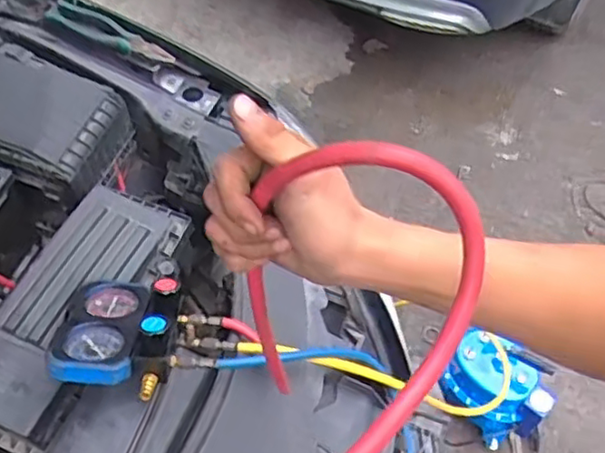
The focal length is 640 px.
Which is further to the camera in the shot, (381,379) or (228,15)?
(228,15)

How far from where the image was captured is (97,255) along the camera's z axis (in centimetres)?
80.7

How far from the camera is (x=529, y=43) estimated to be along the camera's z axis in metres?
2.537

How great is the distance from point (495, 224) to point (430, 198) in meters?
0.263

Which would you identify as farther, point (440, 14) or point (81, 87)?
point (440, 14)

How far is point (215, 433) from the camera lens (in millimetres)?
683

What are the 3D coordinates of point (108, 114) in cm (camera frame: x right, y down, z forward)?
(-27.8, -16.0, 92.6)

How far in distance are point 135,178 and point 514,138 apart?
1612 millimetres

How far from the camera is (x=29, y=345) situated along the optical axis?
744 mm

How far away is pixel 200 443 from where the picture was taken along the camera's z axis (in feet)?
2.219

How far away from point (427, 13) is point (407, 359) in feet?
4.990

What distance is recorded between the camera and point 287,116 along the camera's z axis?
1.028 meters

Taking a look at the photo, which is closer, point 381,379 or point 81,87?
point 381,379

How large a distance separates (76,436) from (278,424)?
21.5cm

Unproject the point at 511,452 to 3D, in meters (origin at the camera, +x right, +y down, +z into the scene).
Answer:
(0.489, 0.530, 1.496)

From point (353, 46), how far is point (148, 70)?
189.1 cm

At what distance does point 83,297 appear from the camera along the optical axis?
75.4cm

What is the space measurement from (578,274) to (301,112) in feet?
6.902

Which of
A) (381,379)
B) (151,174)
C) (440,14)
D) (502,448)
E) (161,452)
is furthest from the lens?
(440,14)

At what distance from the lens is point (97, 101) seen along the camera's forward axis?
0.917m

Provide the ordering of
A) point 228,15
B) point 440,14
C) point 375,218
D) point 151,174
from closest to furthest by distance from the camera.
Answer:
point 375,218 → point 151,174 → point 440,14 → point 228,15

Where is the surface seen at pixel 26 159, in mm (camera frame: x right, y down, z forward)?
(-368, -90, 865)

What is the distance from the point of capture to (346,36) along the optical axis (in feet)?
8.922
